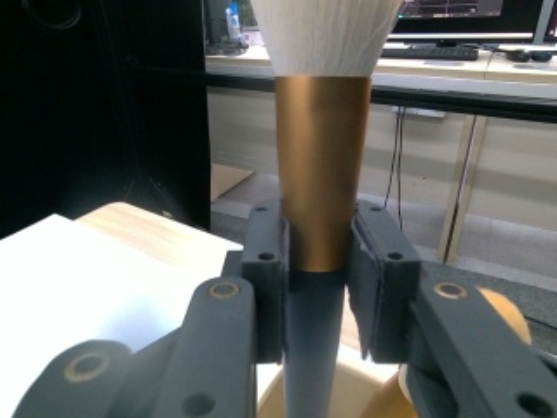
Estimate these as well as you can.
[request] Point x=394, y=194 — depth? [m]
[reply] 1.441 m
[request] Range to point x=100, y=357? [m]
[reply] 0.059 m
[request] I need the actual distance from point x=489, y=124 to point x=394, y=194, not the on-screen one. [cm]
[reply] 40.4 cm
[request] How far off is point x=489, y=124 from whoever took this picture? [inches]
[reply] 46.4 in
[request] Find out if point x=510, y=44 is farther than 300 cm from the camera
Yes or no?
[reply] no
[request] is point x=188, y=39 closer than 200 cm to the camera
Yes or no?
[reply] yes
